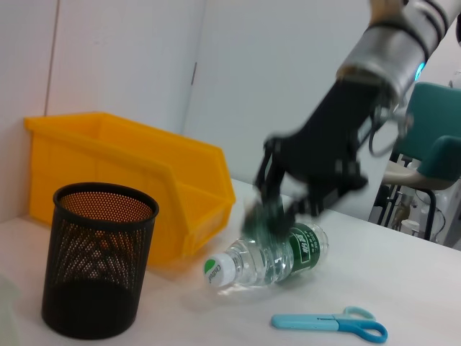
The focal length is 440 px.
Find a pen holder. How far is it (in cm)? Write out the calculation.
Position in the image: (97, 270)
Edge pixels: (47, 256), (145, 267)
Apparent size = sqrt((145 - 47)^2 + (267 - 256)^2) = 99 px
Real size ≈ 7.5 cm
Distance = focal length * real size / apparent size = 440 * 7.5 / 99 = 33.3 cm
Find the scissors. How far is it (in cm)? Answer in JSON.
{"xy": [331, 321], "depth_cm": 43.5}
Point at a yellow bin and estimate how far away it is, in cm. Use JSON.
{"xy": [123, 174], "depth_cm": 45.3}
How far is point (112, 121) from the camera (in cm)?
59.0
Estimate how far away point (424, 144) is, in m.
1.649
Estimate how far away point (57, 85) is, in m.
0.517
